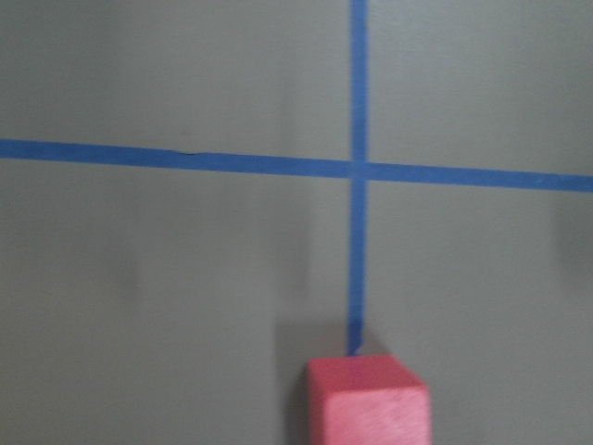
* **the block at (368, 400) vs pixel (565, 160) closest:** block at (368, 400)
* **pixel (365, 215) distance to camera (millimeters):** 227
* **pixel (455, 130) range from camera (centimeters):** 23
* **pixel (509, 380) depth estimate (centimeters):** 24
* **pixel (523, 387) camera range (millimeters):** 237
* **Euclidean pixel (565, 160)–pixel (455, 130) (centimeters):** 7
